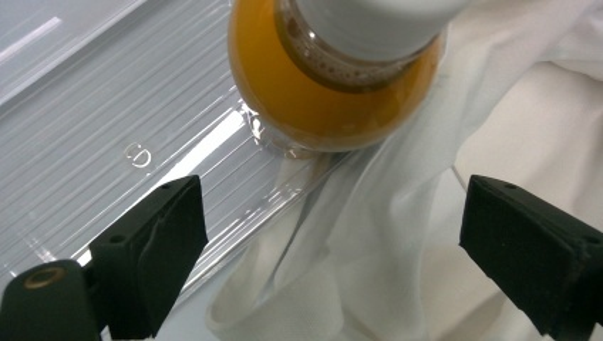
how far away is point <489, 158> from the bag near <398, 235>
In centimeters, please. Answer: Around 13.0 centimeters.
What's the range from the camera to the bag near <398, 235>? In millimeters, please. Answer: It's roughly 147 millimeters from the lens.
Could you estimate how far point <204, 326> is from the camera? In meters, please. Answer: 0.205 meters or so.
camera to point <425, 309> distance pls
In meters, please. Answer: Point <425, 309> sits about 0.225 meters away.
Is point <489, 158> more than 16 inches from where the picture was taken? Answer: no
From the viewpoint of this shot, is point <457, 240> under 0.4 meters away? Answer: yes
